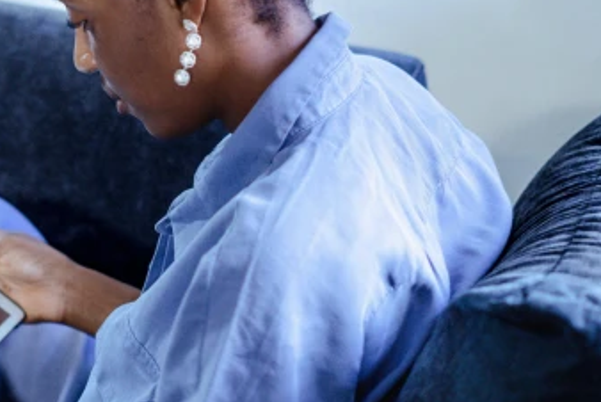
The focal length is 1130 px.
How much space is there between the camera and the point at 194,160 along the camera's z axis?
1238mm

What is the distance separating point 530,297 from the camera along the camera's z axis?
0.57m

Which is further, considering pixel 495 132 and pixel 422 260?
pixel 495 132

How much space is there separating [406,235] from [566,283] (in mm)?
170

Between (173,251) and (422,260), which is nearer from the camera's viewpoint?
(422,260)

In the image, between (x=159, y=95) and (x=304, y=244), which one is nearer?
(x=304, y=244)

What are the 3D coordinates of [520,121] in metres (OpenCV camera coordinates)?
(0.29, -0.11, 1.59)

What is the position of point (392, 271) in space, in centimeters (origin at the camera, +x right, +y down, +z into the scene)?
(6, 4, 72)

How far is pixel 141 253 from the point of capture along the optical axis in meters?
1.27

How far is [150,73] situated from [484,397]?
1.29 feet

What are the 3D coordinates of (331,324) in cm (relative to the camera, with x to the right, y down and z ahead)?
(2, 7, 68)

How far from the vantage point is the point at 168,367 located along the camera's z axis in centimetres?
72

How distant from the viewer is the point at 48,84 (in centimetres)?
126

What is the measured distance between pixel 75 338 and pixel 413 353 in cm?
50

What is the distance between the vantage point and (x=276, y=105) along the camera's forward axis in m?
0.81

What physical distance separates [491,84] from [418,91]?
64 centimetres

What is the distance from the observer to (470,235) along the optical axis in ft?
2.77

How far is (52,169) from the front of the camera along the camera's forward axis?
4.15 feet

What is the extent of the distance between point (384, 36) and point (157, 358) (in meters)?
0.88

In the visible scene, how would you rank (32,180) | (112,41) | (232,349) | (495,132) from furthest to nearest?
(495,132), (32,180), (112,41), (232,349)

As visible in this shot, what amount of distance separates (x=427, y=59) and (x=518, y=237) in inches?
29.4

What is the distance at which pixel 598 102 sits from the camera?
5.13 feet

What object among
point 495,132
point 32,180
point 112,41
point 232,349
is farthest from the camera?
point 495,132
